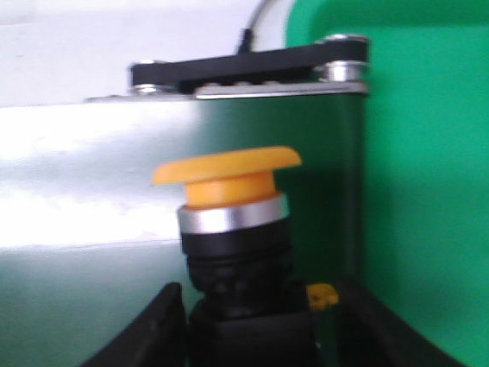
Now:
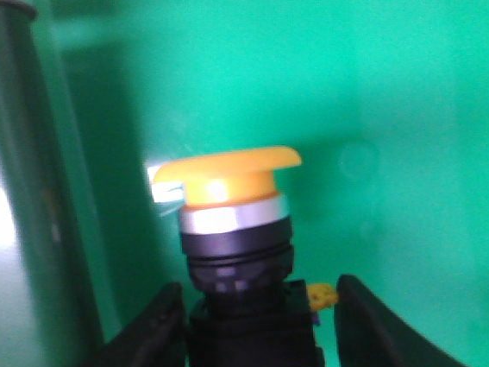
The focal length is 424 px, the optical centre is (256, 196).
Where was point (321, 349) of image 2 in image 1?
on the gripper
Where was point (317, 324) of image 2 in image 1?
on the gripper
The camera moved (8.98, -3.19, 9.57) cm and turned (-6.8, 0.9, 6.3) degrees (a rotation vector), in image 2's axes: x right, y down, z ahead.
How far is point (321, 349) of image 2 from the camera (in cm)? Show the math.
Match in image 1: it moves with the camera, so can't triangulate
Depth ≈ 8.7 cm
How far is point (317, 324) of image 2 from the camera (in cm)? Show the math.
Match in image 1: it moves with the camera, so can't triangulate
Depth ≈ 8.9 cm
